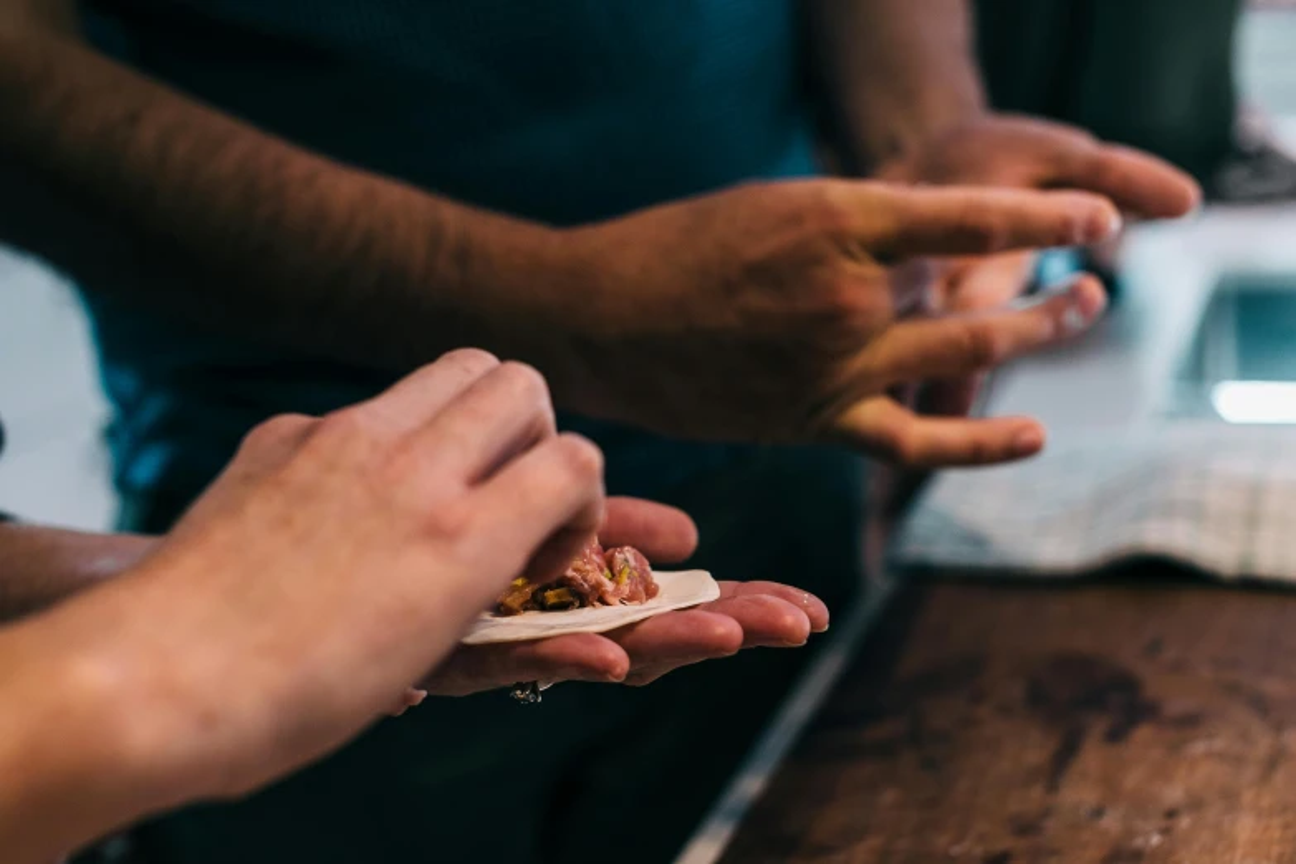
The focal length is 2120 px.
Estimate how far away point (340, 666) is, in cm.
51.7
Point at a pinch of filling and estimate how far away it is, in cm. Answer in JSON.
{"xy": [586, 583], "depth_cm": 66.6}
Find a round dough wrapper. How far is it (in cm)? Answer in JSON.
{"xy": [598, 616], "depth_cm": 63.6}
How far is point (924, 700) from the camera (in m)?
0.99
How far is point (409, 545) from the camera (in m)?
0.53
